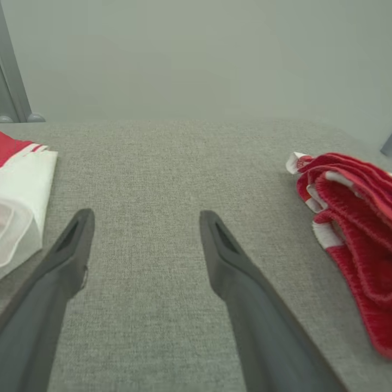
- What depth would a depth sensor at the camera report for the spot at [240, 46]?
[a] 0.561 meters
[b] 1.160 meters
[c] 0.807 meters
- a
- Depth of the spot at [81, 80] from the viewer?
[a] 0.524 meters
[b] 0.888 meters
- a
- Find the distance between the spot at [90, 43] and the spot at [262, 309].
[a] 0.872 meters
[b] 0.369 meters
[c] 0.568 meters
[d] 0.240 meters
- c
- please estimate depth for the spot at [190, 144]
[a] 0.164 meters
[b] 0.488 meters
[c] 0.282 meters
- c
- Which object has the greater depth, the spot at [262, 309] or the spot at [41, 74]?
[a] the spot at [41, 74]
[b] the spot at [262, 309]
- a
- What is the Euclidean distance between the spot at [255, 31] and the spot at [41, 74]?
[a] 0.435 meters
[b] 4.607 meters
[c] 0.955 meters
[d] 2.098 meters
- a
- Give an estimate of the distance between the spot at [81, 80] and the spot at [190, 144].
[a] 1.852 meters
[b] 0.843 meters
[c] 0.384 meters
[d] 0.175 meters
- c
